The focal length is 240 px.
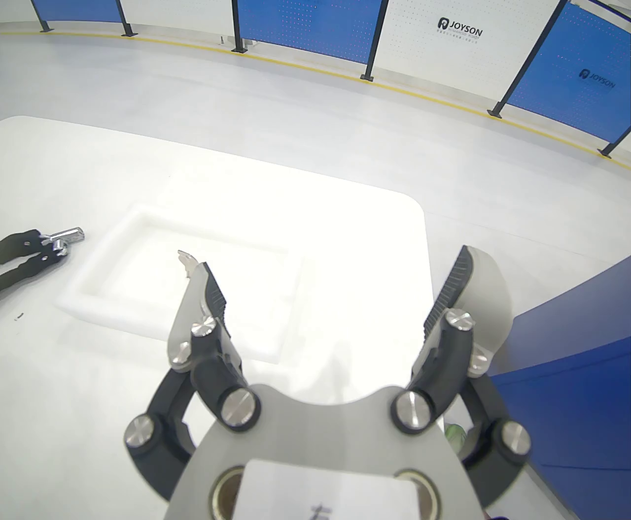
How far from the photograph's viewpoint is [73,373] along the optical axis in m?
0.232

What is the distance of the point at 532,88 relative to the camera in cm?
212.9

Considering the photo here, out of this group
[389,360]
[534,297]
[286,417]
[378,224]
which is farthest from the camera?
[534,297]

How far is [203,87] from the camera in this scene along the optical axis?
199.8cm

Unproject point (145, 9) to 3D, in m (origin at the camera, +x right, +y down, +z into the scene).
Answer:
(-1.944, -2.724, 2.359)

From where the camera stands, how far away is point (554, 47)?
1811 mm

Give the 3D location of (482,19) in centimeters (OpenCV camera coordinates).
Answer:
(145.8, -201.7, 187.6)

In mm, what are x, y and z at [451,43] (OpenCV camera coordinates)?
(1270, -1944, 2093)

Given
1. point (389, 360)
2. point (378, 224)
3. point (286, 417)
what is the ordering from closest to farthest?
point (286, 417)
point (389, 360)
point (378, 224)

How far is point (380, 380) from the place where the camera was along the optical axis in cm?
27.6

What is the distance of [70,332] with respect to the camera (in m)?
0.256

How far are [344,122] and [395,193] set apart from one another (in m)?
1.756

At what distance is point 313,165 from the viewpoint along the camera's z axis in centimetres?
158.7

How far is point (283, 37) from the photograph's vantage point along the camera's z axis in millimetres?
2435

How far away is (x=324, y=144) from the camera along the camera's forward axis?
5.730 feet

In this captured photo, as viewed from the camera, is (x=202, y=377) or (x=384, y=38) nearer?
(x=202, y=377)

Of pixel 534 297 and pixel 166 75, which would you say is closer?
pixel 534 297

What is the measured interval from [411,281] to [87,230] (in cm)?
50.8

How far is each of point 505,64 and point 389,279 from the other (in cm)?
299.5

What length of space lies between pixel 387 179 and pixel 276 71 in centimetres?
180.9

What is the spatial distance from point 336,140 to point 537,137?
227.9 centimetres

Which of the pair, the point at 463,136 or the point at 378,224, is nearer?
the point at 378,224

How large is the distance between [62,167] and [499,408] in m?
0.671
